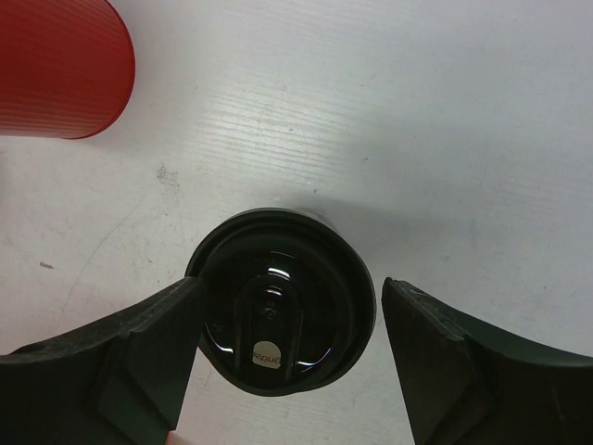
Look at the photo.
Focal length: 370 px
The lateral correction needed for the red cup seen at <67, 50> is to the left.
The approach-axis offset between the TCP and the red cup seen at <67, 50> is 4 in.
